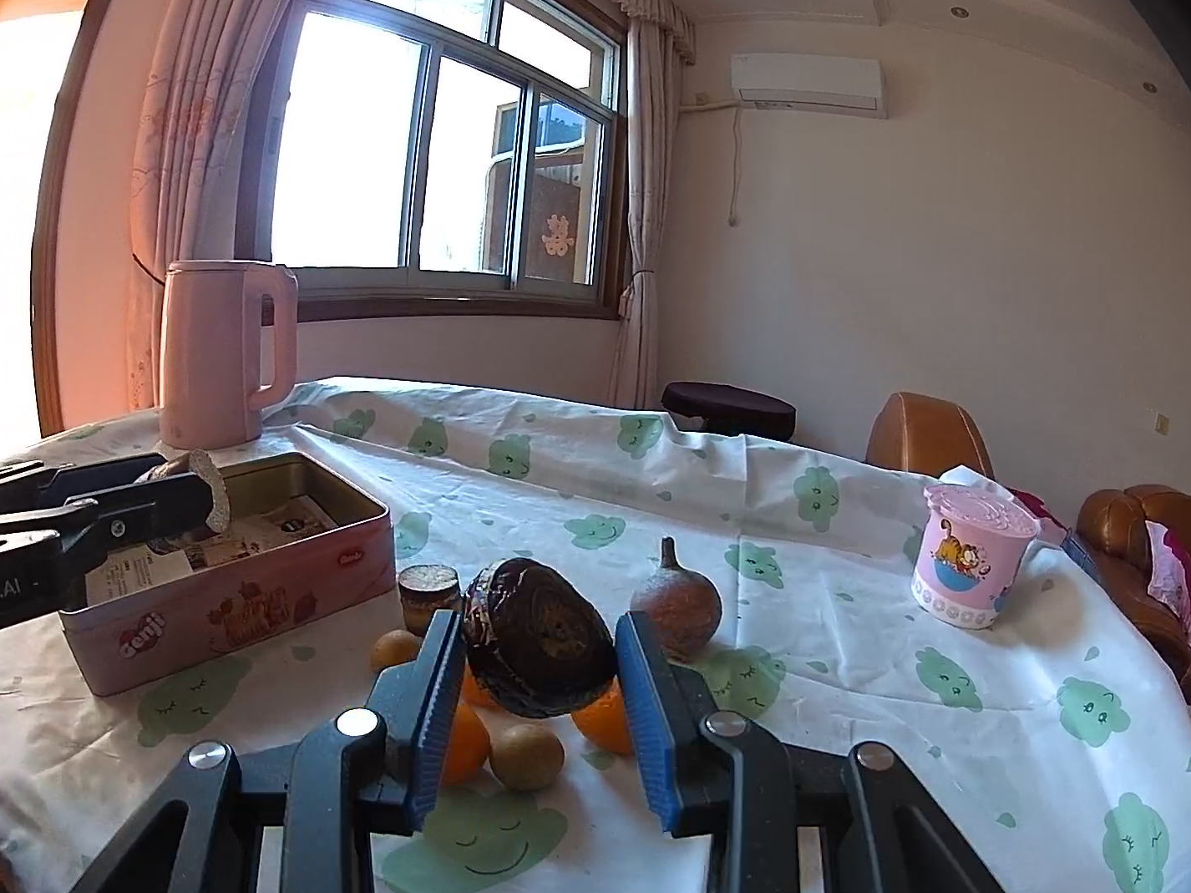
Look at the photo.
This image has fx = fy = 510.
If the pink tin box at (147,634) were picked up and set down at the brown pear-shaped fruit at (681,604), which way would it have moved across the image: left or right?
Right

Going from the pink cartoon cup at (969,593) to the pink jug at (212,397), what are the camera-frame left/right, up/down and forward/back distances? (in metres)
Left 0.675 metres / up 0.180 metres / forward 0.223 metres

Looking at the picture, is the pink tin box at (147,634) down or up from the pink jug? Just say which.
Down

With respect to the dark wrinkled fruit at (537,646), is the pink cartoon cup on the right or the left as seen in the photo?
Right

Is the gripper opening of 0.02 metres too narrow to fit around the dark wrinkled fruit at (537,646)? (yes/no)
Yes

